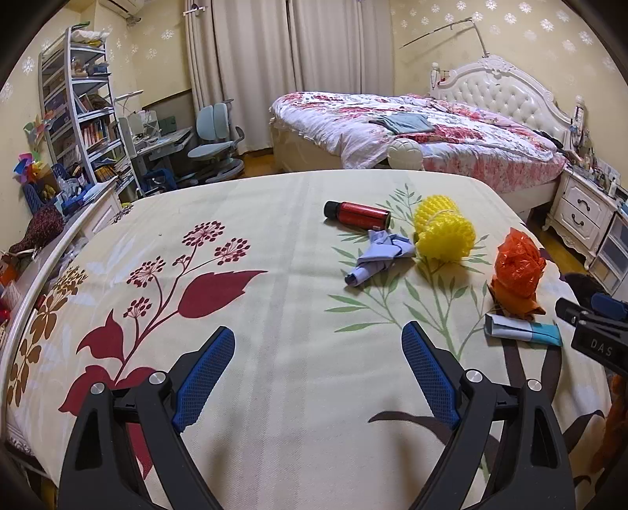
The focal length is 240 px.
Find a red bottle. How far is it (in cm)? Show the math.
Pixel: (357, 215)
Opposite edges: (354, 228), (359, 204)
Span in the image = √((359 − 354)² + (228 − 204)²) = 25 px
Real span ≈ 2.5 cm
Depth = focal length × real span ÷ span in the image = 240 × 2.5 ÷ 25 = 24.0 cm
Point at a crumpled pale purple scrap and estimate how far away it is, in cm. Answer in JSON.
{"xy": [379, 257], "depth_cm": 18.5}
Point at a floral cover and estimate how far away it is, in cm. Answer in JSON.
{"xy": [448, 134], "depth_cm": 64.3}
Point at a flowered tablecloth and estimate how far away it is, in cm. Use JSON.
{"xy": [275, 298], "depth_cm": 18.8}
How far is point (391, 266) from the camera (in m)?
0.20
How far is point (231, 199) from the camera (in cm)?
33.6
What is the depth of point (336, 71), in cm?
218.4
